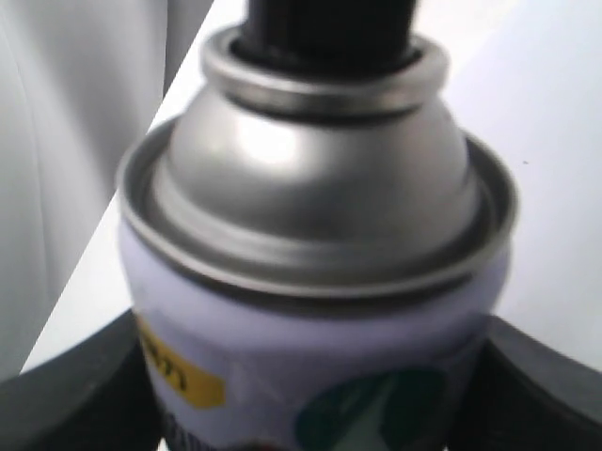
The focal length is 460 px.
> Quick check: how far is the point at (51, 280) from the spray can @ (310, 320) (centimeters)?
About 89.1 cm.
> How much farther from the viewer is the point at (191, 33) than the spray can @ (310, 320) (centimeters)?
About 61.0 cm.
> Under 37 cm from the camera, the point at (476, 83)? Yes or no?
Yes.
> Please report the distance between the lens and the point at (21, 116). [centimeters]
About 64.0 cm.
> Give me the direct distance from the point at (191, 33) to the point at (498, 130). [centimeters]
About 57.2 cm.
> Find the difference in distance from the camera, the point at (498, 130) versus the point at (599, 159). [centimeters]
About 3.1 cm.
